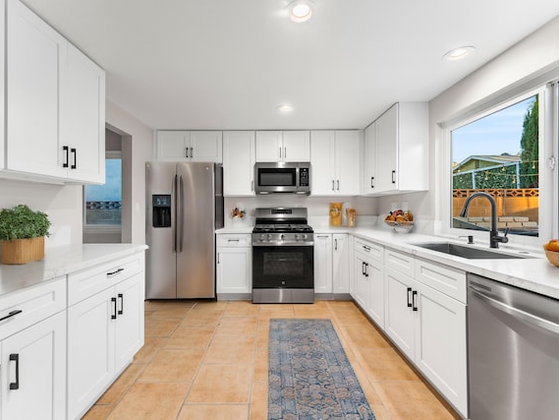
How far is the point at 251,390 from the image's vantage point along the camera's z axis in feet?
6.41

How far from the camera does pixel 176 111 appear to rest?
3248 millimetres

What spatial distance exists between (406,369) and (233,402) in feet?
4.30

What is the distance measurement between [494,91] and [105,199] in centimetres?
494

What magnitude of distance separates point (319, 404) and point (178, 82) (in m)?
2.64

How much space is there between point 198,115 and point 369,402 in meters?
3.17

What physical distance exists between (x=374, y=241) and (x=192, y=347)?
6.41ft

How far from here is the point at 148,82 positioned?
2468 mm

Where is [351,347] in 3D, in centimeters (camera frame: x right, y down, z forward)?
(62, 120, 255)

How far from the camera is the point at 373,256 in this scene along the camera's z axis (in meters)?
2.96

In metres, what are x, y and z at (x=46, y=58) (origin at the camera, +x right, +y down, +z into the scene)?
(-1.36, -0.88, 1.65)

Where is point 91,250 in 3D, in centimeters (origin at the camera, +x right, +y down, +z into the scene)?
(-130, 28, 198)

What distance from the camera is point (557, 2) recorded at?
1590 mm

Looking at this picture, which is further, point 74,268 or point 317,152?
point 317,152

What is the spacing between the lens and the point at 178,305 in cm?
362

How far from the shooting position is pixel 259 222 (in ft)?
14.0

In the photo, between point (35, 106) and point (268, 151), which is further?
point (268, 151)

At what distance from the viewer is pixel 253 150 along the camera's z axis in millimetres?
4029

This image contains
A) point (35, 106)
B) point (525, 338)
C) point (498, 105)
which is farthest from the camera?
point (498, 105)

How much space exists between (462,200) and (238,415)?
2599 mm

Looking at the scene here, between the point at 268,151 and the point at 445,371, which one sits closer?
the point at 445,371

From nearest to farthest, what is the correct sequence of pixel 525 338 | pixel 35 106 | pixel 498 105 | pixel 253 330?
pixel 525 338
pixel 35 106
pixel 498 105
pixel 253 330

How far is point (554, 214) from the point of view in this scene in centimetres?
188
